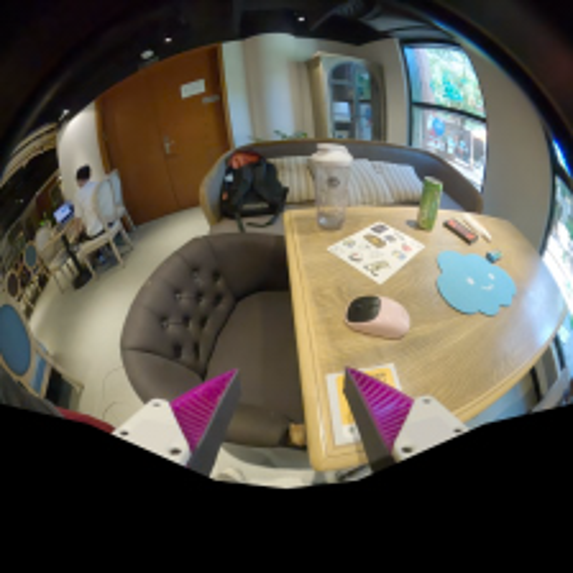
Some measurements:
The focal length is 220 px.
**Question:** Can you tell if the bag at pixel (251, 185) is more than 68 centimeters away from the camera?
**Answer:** yes

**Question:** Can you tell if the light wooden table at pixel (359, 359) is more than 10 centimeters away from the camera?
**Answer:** yes

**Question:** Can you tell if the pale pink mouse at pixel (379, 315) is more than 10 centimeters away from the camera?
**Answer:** yes

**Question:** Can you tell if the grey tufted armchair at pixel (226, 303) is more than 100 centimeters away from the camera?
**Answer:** no

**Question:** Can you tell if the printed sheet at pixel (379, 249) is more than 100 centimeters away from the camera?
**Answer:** no

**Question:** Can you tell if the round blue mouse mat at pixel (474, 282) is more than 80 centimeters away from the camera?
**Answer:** no

